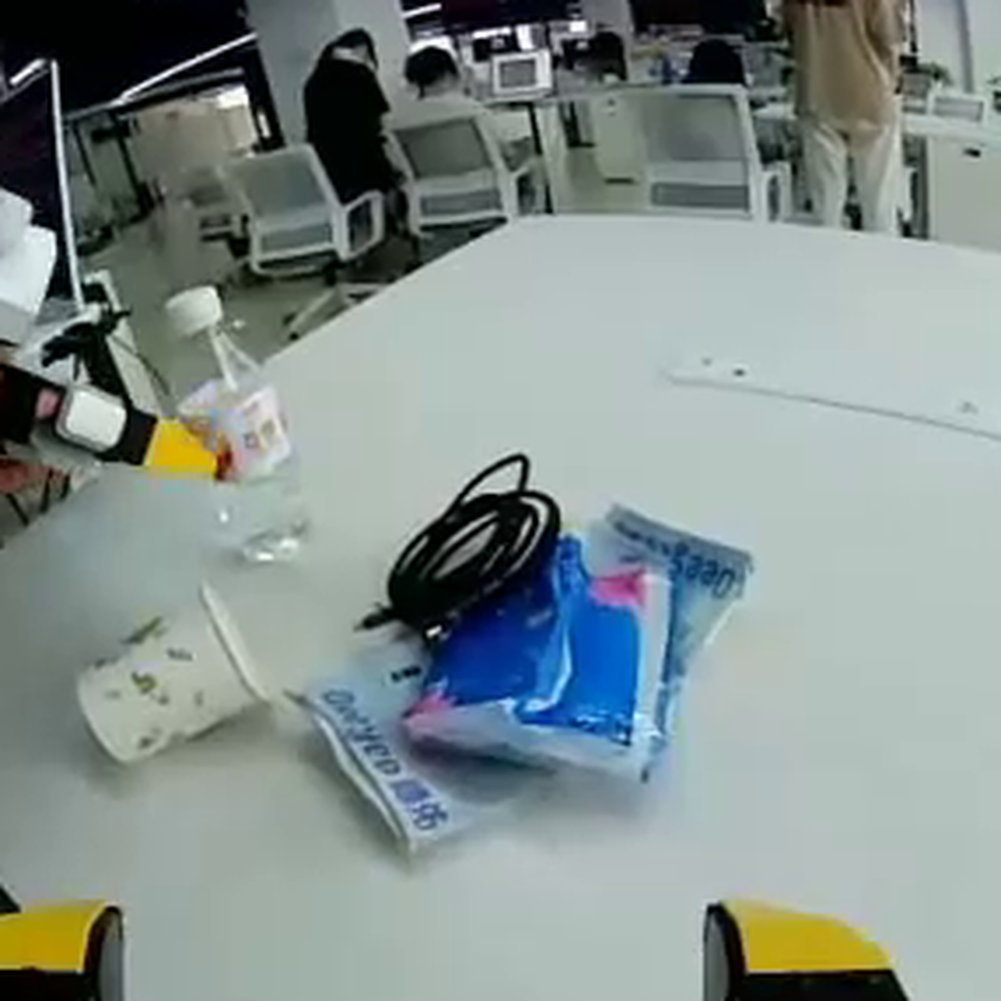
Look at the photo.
the paper cup seen at (183, 673)_width: 5.6 cm
the paper cup seen at (183, 673) distance from lens: 32.7 cm
